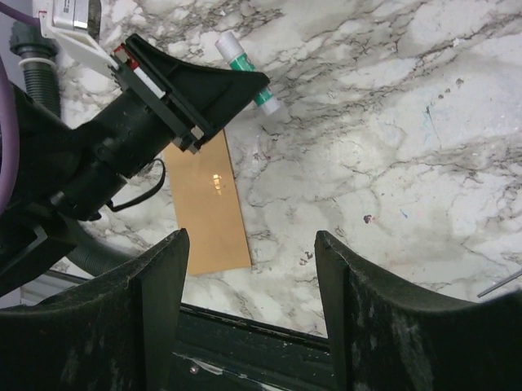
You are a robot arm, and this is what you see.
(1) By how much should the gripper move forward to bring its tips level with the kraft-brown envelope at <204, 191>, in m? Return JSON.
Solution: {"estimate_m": 0.208}
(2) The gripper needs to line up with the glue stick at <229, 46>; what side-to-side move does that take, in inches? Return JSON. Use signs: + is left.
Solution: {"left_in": 1.0}
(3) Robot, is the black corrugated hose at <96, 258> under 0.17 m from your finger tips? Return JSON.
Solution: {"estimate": false}
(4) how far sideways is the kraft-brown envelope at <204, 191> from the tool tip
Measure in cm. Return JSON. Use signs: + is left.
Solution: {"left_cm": 7.4}
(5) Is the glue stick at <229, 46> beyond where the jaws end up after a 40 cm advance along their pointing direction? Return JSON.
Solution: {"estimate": false}
